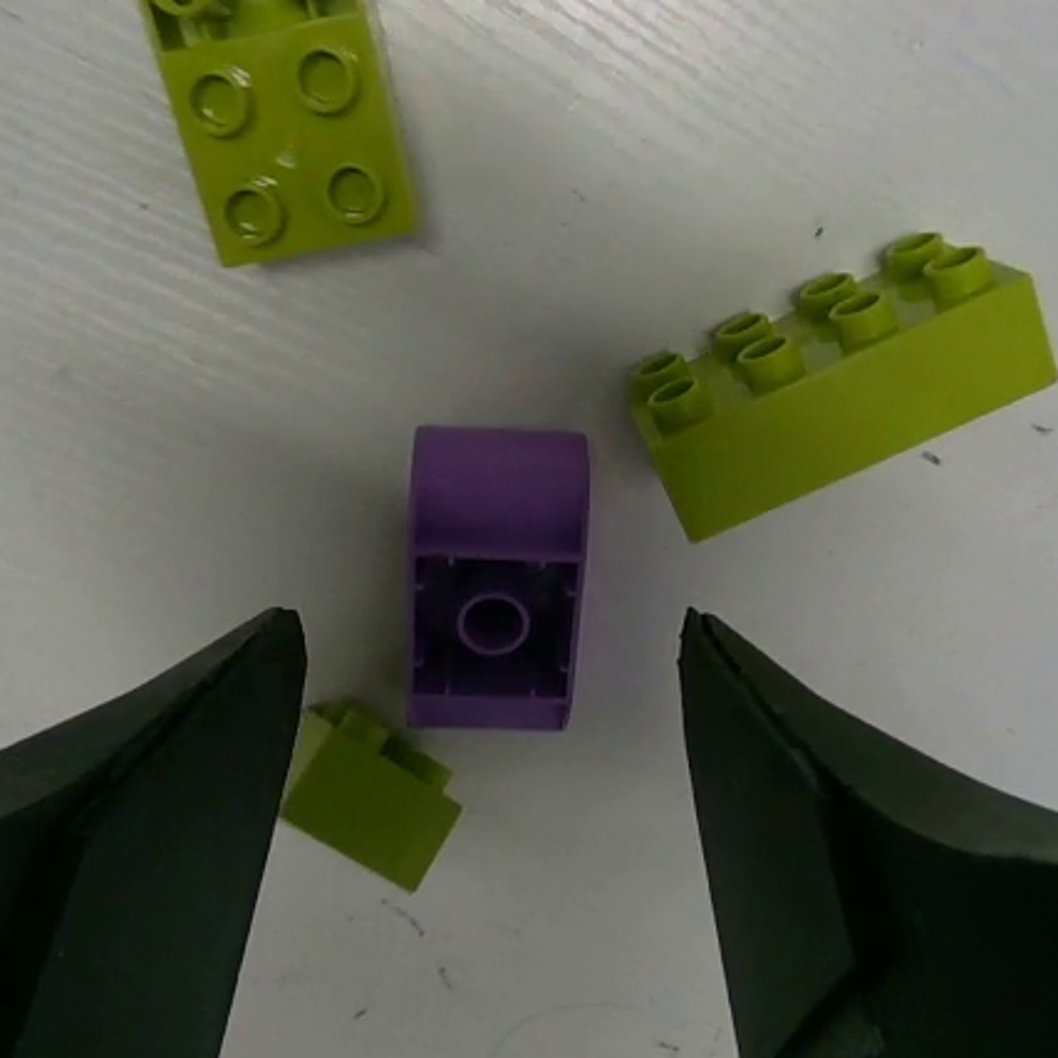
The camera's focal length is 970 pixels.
Query: Moving the loose purple brick at x=496, y=578 toward the flat yellow-green brick at x=271, y=90: is that a move to the left or to the right in this view?
Result: left
Query: Which direction, right or left, gets the flat yellow-green brick at x=271, y=90 over to the long yellow-green brick at x=846, y=402?
Result: right
Query: Compared with the flat yellow-green brick at x=271, y=90, is the loose purple brick at x=496, y=578 down or up in the picture?
Result: down
